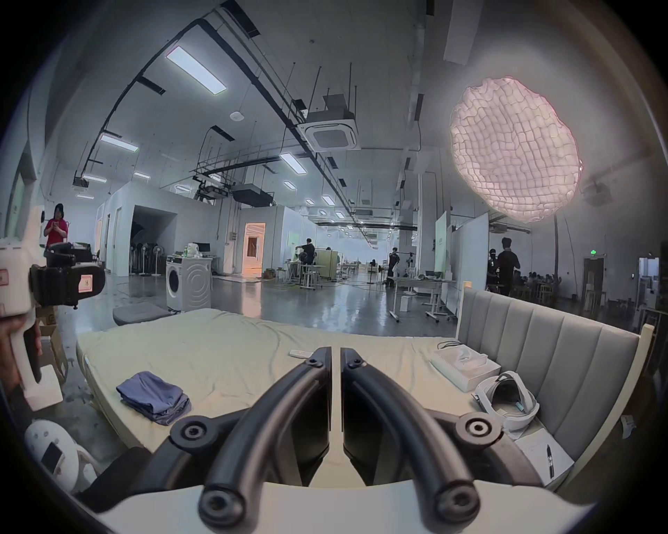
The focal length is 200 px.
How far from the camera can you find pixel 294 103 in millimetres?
4058

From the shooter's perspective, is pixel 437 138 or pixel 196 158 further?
pixel 196 158

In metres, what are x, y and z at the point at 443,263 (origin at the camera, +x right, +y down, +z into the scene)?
(2.301, -0.090, 3.749)

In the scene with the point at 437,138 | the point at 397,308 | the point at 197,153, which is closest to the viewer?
the point at 397,308

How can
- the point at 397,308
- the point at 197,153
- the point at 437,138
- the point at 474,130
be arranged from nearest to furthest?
the point at 474,130 → the point at 397,308 → the point at 437,138 → the point at 197,153

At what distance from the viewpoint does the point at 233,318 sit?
129.0cm

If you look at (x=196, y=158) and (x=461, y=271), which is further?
(x=196, y=158)

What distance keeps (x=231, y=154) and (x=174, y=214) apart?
123.65 inches

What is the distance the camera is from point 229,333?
1025 millimetres

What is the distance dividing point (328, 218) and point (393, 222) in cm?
259.4

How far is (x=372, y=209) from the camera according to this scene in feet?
25.134

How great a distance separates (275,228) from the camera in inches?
293.88

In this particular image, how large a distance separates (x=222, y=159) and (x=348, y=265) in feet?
21.554

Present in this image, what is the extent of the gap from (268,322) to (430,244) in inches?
225.31

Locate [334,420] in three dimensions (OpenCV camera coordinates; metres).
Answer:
(0.002, 0.457, 0.478)

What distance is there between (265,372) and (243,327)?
1.850 feet

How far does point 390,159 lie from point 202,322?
7.728 m

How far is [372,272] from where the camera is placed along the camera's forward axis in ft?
22.665

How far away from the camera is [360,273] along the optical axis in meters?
7.197

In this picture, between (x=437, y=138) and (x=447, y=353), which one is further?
(x=437, y=138)

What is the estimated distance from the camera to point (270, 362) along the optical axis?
77.7cm

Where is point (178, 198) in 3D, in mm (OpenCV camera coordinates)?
(-5701, -2534, 5533)

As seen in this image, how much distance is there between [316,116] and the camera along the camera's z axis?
2.885 metres
